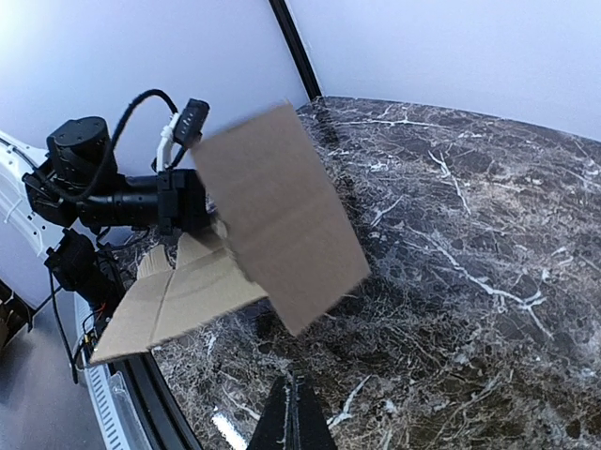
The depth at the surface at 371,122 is 65.2 centimetres.
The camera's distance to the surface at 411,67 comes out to 62.3 centimetres.
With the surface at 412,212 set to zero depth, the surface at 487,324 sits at -15.1 centimetres.
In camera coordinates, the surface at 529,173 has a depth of 38.0 centimetres.
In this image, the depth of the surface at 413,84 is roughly 65.0 centimetres.
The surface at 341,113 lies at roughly 73.6 centimetres from the camera.
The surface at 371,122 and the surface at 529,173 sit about 35.6 centimetres from each other.
